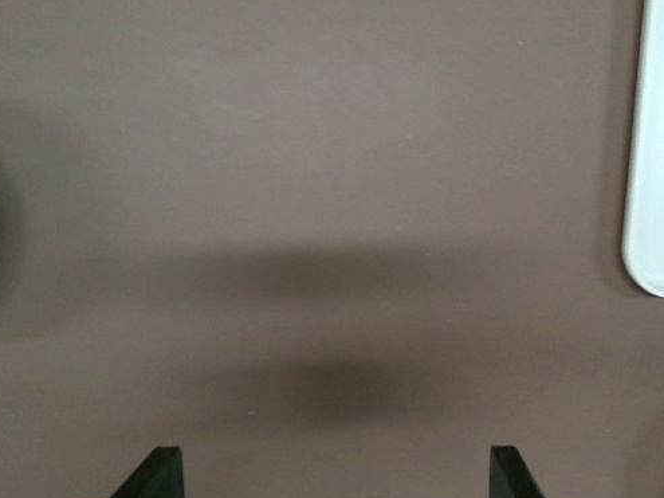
Straight-line distance, pixel 65,455 to pixel 203,55?
Options: 0.147 meters | 0.088 meters | 0.414 meters | 0.247 meters
0.247 meters
distance from camera to pixel 65,455?
Options: 0.317 meters | 0.478 meters
0.317 meters
what is distance of pixel 586,285 to the camera
Options: 0.315 meters | 0.223 meters
0.315 meters
How far is pixel 547,342 from where the picture was taken?
Options: 0.490 meters | 0.319 meters
0.319 meters
